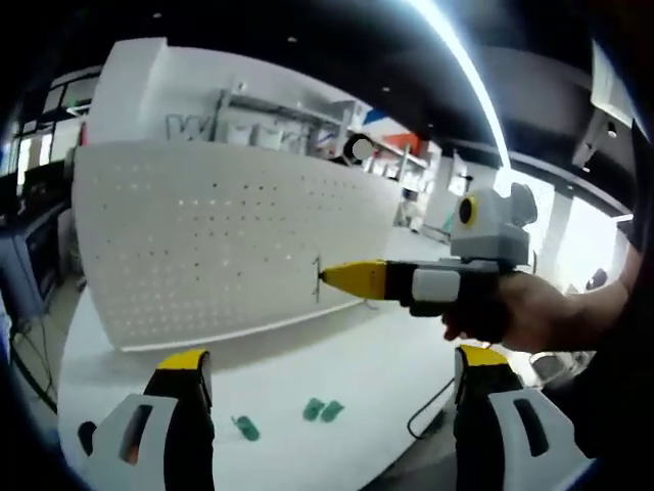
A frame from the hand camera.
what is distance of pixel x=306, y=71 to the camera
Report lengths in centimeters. 237cm
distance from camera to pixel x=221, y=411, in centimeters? 24cm
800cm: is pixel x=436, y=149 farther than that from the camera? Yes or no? no
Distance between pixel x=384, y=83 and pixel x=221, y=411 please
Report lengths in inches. 146in
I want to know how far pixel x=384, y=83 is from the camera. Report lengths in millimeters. 2513mm
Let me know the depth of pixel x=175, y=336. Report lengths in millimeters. 316mm
